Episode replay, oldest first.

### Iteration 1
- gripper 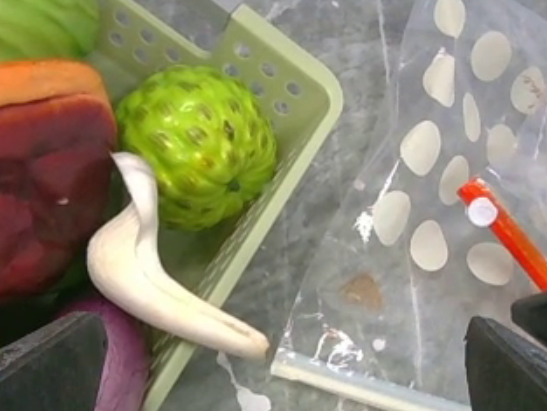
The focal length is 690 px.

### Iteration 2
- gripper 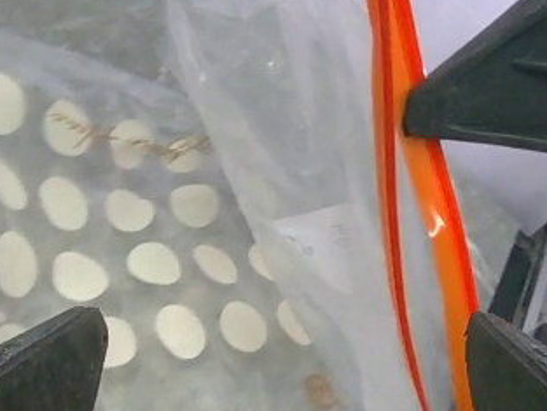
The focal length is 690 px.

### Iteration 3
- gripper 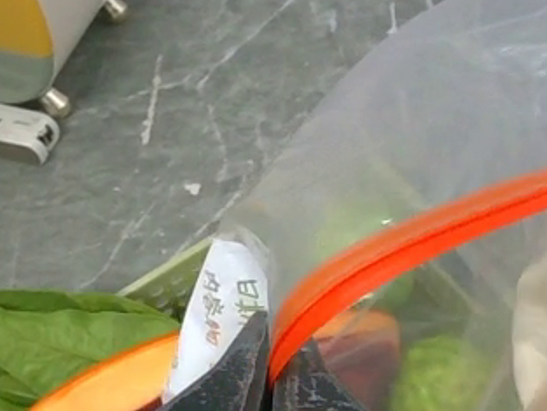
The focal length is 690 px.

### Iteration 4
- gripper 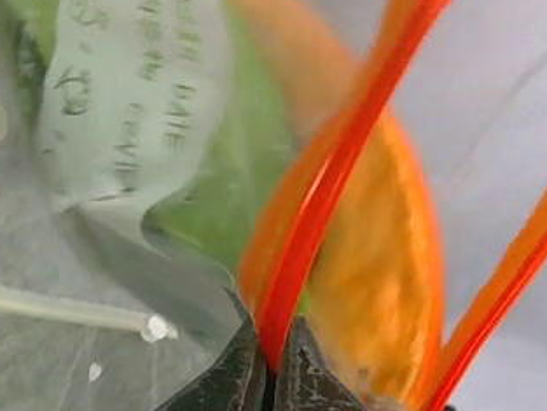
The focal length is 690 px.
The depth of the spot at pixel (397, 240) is 14.6 cm.
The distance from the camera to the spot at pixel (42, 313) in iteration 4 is 38.2 cm.
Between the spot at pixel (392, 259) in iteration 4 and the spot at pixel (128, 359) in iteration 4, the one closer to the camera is the spot at pixel (392, 259) in iteration 4.
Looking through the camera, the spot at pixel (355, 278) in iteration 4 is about 14.7 cm away.
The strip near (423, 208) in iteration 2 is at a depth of 21.1 cm.
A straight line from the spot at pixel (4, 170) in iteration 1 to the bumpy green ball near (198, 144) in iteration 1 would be 7.8 cm long.
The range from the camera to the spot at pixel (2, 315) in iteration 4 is 36.2 cm.
